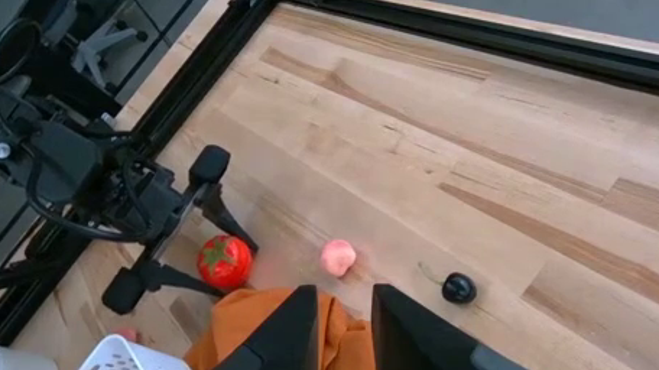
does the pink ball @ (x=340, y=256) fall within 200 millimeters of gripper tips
no
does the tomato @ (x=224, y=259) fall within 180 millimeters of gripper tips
no
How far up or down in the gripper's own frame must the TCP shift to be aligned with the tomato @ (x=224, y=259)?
down: 141 millimeters
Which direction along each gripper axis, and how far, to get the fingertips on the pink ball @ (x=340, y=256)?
right: 20 millimeters; down: 119 millimeters; forward: 284 millimeters
